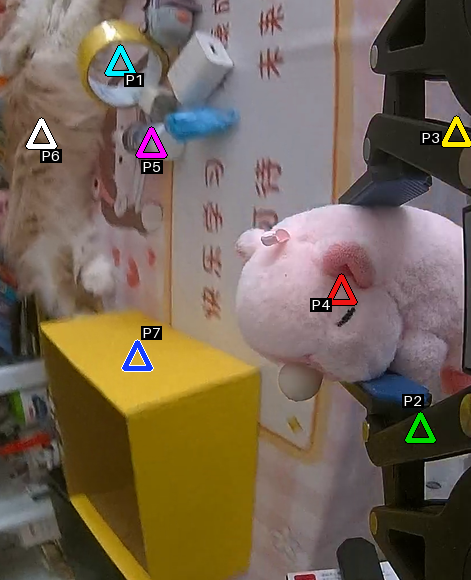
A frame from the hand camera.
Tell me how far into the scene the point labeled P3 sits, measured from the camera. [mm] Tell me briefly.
I'd say 58 millimetres.

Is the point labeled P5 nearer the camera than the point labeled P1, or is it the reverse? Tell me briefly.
The point labeled P5 is nearer.

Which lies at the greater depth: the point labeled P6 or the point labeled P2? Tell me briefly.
I think the point labeled P6.

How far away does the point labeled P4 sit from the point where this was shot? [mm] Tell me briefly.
It's about 107 millimetres away.

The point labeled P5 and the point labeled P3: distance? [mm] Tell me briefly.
~335 millimetres

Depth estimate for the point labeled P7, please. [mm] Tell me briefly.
344 millimetres or so.

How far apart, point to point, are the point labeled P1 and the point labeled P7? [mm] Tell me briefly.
roughly 362 millimetres

